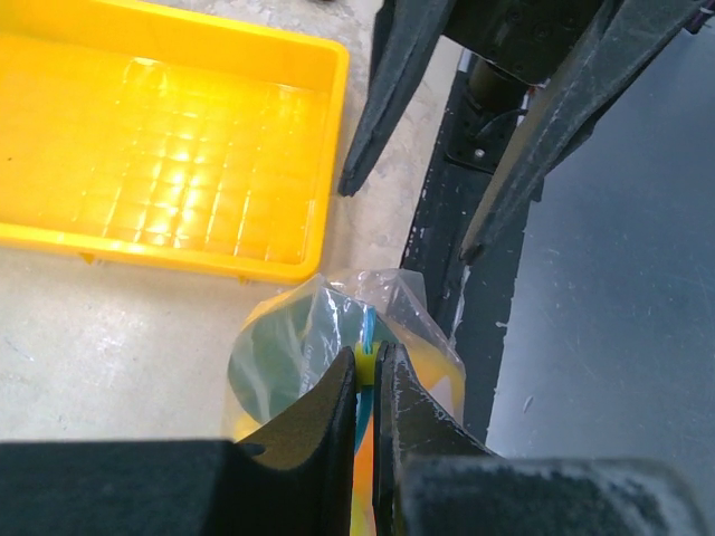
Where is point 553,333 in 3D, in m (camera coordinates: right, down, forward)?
(0.187, 0.062, 0.441)

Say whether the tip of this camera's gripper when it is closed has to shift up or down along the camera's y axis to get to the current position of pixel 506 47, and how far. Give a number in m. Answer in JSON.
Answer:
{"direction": "up", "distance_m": 0.098}

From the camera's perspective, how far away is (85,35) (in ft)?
1.591

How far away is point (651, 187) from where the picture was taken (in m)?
0.516

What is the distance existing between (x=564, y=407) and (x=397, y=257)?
8.12 inches

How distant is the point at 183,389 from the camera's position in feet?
1.305

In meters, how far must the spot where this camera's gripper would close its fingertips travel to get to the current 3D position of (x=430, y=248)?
0.325

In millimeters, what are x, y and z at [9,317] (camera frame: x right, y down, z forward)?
(-275, 40, 404)

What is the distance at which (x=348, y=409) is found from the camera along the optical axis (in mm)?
92

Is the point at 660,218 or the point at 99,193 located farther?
the point at 660,218

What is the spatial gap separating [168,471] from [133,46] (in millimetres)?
552

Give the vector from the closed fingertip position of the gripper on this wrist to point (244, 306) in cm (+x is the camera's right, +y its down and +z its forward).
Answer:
(-10.3, 0.8, 27.8)

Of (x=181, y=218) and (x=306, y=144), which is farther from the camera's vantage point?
(x=306, y=144)

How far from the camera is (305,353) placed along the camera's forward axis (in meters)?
0.183

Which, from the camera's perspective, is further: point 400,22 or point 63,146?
point 63,146

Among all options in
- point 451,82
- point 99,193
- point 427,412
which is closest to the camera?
point 427,412

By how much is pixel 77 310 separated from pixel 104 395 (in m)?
0.075

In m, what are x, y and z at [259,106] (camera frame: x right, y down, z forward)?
(-0.098, -0.164, 0.499)

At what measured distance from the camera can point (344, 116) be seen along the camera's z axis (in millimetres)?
508

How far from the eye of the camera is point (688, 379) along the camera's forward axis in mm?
438

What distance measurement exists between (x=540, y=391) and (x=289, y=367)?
0.309 m

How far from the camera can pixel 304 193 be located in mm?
469

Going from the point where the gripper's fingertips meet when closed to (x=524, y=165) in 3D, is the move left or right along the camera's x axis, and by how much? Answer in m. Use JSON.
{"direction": "right", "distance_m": 0.033}

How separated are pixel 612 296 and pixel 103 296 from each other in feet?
1.541

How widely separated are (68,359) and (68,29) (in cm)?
31.4

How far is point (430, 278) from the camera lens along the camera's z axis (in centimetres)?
45.2

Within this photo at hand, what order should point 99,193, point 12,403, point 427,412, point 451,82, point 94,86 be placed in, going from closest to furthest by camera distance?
1. point 427,412
2. point 12,403
3. point 99,193
4. point 94,86
5. point 451,82
